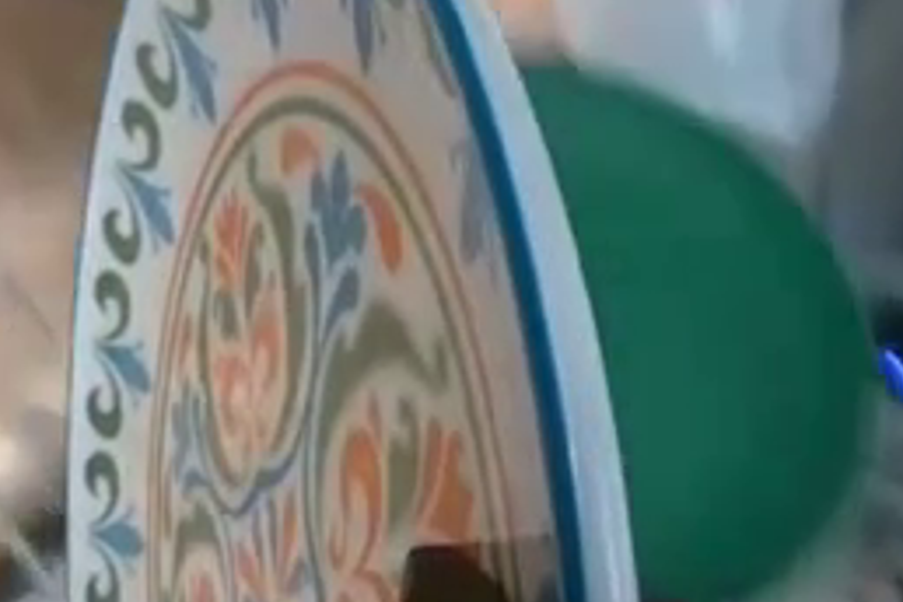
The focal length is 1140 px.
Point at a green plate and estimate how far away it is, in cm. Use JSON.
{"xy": [733, 334], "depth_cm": 42.3}
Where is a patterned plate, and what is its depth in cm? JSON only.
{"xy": [330, 418], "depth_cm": 14.8}
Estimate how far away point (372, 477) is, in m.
0.138
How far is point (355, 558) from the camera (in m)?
0.144
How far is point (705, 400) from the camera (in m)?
0.424
